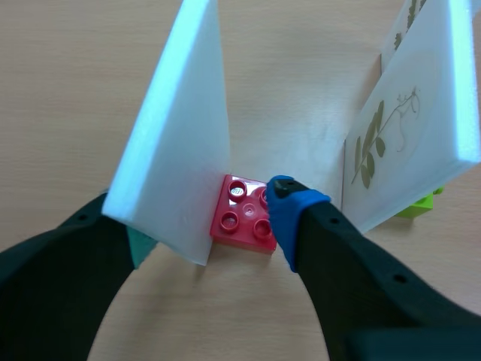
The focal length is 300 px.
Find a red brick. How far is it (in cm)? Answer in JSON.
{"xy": [244, 214], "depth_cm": 15.5}
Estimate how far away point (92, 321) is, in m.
0.071
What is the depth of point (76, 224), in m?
0.065
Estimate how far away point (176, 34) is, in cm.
6.1
